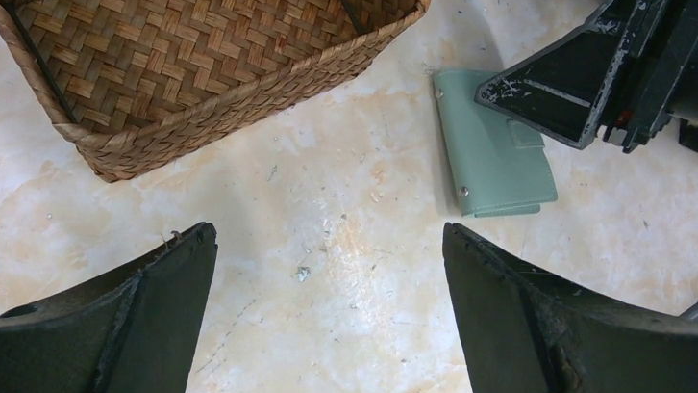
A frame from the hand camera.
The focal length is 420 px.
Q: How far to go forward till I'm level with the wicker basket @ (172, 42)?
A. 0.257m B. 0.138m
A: B
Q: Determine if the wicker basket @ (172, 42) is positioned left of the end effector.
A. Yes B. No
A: A
